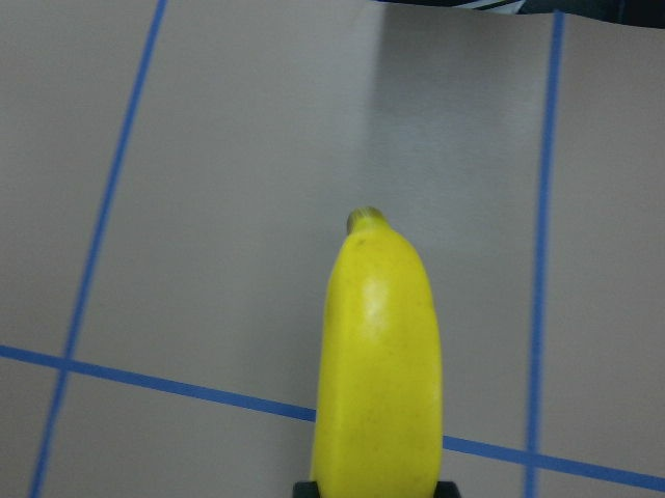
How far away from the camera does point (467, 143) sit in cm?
44.0

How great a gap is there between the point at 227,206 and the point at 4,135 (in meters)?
0.25

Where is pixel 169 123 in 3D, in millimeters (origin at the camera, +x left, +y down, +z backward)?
(160, -121, -470)

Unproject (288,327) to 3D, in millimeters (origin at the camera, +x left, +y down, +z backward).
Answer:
(39, 70, -417)

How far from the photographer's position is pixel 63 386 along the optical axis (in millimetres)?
422

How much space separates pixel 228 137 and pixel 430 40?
8.57 inches

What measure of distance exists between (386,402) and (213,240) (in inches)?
13.28

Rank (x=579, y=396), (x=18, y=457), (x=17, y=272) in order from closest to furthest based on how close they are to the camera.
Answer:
(x=579, y=396)
(x=18, y=457)
(x=17, y=272)

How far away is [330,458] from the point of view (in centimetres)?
13.1

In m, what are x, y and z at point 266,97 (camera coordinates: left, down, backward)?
(0.065, -0.147, -0.467)

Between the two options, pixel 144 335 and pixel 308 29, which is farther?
pixel 308 29

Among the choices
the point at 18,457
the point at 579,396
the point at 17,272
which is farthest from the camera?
the point at 17,272

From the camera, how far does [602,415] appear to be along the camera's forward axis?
38.1 centimetres

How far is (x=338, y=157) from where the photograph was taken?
17.62 inches

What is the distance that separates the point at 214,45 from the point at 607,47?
38.0 cm

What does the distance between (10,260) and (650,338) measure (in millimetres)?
572

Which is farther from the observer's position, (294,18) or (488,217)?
(294,18)

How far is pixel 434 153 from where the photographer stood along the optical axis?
17.34 inches

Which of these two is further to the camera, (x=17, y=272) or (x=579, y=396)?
(x=17, y=272)

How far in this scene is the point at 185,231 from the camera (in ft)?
1.46

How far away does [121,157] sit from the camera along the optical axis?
1.530 ft

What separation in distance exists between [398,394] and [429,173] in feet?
1.09

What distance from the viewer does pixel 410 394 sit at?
0.431 feet
